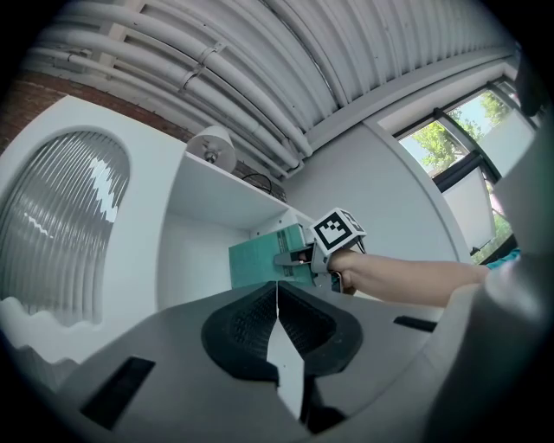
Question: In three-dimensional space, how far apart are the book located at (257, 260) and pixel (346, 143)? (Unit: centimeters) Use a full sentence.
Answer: The segment joining the book located at (257, 260) and pixel (346, 143) has a length of 131.5 centimeters.

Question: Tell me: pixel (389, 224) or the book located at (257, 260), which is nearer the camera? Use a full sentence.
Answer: Between the book located at (257, 260) and pixel (389, 224), the nearer to the camera turns out to be the book located at (257, 260).

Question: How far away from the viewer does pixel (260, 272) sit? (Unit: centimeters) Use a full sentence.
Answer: Seen from the camera, pixel (260, 272) lies at a depth of 32.6 centimeters.

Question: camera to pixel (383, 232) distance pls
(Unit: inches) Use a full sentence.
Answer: Pixel (383, 232) is at a depth of 29.4 inches.

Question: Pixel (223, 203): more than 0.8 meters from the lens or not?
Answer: no

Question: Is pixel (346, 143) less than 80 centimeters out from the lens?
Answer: no

